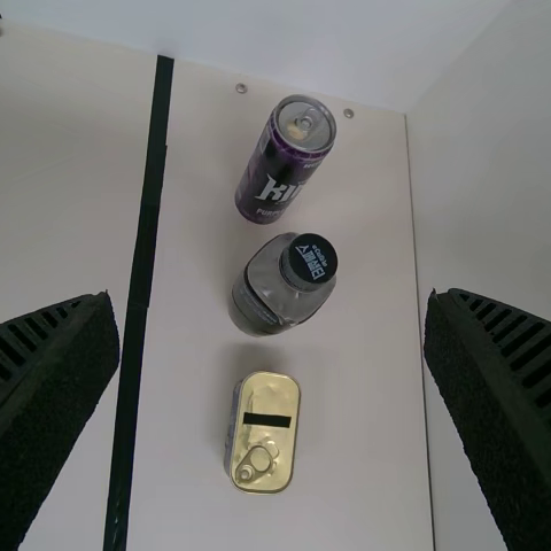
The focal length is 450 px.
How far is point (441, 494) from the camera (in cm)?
46.4
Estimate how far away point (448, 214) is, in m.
0.505
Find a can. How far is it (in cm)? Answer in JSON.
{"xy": [299, 134], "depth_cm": 36.5}
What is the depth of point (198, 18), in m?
0.466
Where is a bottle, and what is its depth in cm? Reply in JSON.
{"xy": [286, 281], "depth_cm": 32.5}
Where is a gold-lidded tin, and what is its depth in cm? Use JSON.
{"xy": [265, 404], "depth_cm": 40.0}
